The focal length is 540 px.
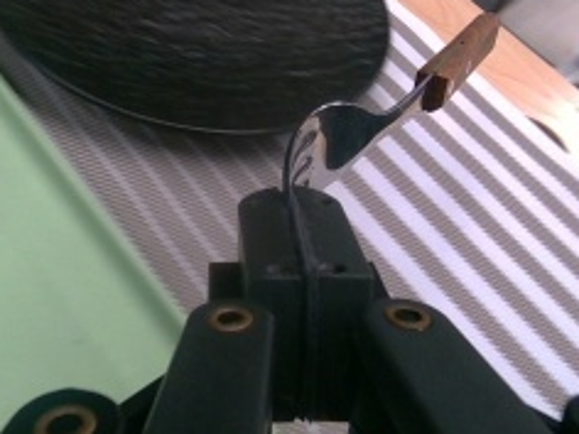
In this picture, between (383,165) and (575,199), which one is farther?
(575,199)

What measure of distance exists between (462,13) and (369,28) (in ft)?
0.360

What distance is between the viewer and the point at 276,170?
24.1 cm

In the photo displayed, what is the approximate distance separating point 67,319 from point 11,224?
0.143 ft

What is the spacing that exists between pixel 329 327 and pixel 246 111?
16.5 cm

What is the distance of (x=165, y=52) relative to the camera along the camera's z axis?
247mm

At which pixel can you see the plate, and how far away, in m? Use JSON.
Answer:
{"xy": [185, 13], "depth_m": 0.269}

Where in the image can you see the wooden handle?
[460, 57]

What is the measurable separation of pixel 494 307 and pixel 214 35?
18.3 cm

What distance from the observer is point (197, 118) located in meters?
0.219

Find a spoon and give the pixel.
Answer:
(344, 133)

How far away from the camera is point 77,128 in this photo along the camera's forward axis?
8.68 inches

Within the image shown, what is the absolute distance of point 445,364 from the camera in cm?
6.7

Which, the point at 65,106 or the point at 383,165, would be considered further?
the point at 383,165

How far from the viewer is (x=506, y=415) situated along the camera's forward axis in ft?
0.194

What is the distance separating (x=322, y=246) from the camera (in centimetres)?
9.4

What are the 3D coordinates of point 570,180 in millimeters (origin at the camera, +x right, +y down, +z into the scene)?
(151, -20, 303)

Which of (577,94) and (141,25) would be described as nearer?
(141,25)

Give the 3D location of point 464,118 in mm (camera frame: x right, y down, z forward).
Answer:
(95, -54, 301)

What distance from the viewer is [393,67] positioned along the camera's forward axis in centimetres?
30.4
